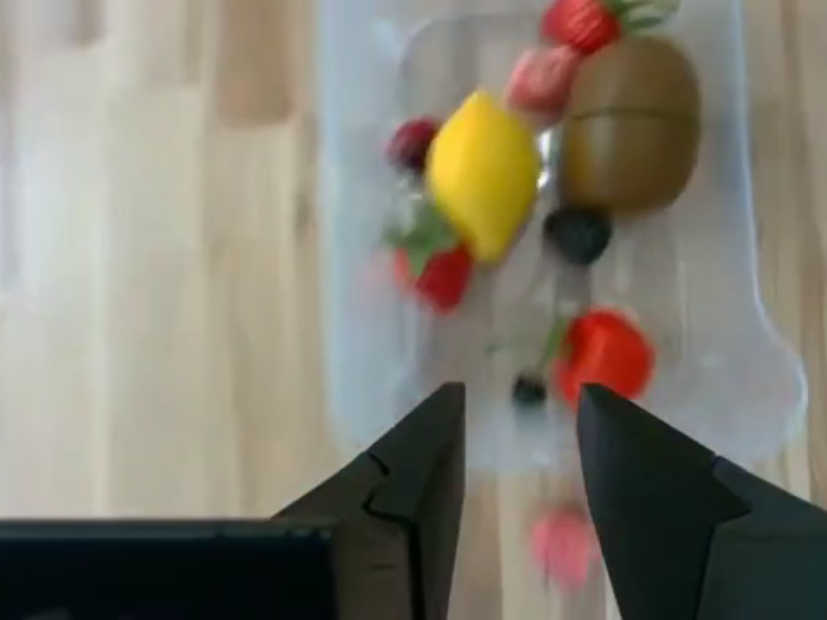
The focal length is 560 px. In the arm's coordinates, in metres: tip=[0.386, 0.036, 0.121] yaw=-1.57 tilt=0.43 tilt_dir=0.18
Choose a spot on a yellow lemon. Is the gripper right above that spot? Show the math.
Yellow lemon: at (483, 161)
Where the gripper would land: (531, 382)
Offset right in the picture ≈ -0.017 m
Offset up in the picture ≈ 0.083 m
Picture right, in the arm's axes = (cos(yaw), sin(yaw)) = (cos(-1.57), sin(-1.57)) = (0.001, -1.000)
Picture up, in the arm's axes = (-sin(yaw), cos(yaw)) = (1.000, 0.001)
Move = offset right × picture right + offset up × picture up = -0.017 × (0.001, -1.000) + 0.083 × (1.000, 0.001) = (0.083, 0.017) m
New position = tip + move = (0.386, 0.036) + (0.083, 0.017) = (0.469, 0.053) m
Distance to move = √(0.083² + 0.017²) = 0.085 m
Lined up (within 0.02 m)? 0.085 ≥ 0.02, so no
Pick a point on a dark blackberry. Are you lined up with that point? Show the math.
Dark blackberry: at (574, 226)
Where the gripper would land: (531, 382)
Offset right in the picture ≈ 0.018 m
Offset up in the picture ≈ 0.063 m
Picture right, in the arm's axes = (cos(yaw), sin(yaw)) = (cos(-1.57), sin(-1.57)) = (0.001, -1.000)
Picture up, in the arm's axes = (-sin(yaw), cos(yaw)) = (1.000, 0.001)
Move = offset right × picture right + offset up × picture up = 0.018 × (0.001, -1.000) + 0.063 × (1.000, 0.001) = (0.063, -0.018) m
New position = tip + move = (0.386, 0.036) + (0.063, -0.018) = (0.449, 0.018) m
Distance to move = √(0.063² + (-0.018)²) = 0.066 m
Lined up (within 0.02 m)? 0.066 ≥ 0.02, so no
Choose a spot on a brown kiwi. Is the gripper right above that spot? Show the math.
Brown kiwi: at (633, 128)
Where the gripper would land: (531, 382)
Offset right in the picture ≈ 0.036 m
Offset up in the picture ≈ 0.089 m
Picture right, in the arm's axes = (cos(yaw), sin(yaw)) = (cos(-1.57), sin(-1.57)) = (0.001, -1.000)
Picture up, in the arm's axes = (-sin(yaw), cos(yaw)) = (1.000, 0.001)
Move = offset right × picture right + offset up × picture up = 0.036 × (0.001, -1.000) + 0.089 × (1.000, 0.001) = (0.089, -0.036) m
New position = tip + move = (0.386, 0.036) + (0.089, -0.036) = (0.475, 0.000) m
Distance to move = √(0.089² + (-0.036)²) = 0.096 m
Lined up (within 0.02 m)? 0.096 ≥ 0.02, so no
